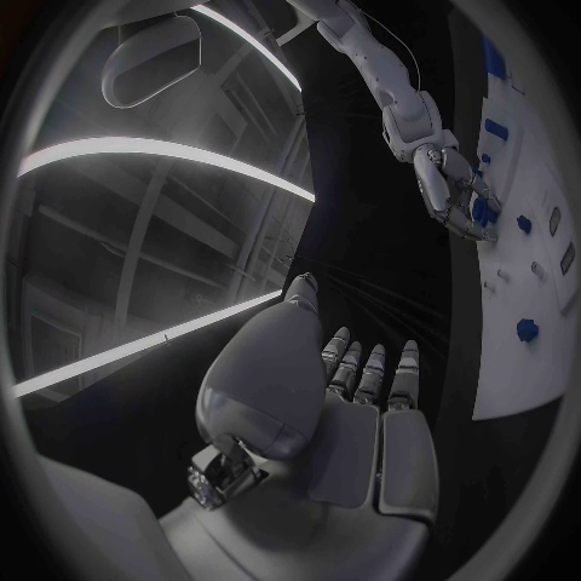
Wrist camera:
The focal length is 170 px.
is pixel (409, 323) further away than 80 in from cam
nope
Pixel (395, 338) or pixel (160, 180): which one is nearer the camera?
pixel (395, 338)
How far into the scene is pixel (384, 274), counting from the camera?
45.2 in
Which sits further from the lens, pixel (425, 349) or pixel (193, 153)?
pixel (193, 153)
I'd like the distance from the camera to pixel (396, 288).
42.1 in
Find the real distance, not the image one, between pixel (160, 180) and pixel (395, 338).
95.6 in
Measure how far pixel (384, 274) and pixel (409, 323) are from each other.
15.2 in
Please estimate how far pixel (193, 153) lies from pixel (396, 288).
75.9 in
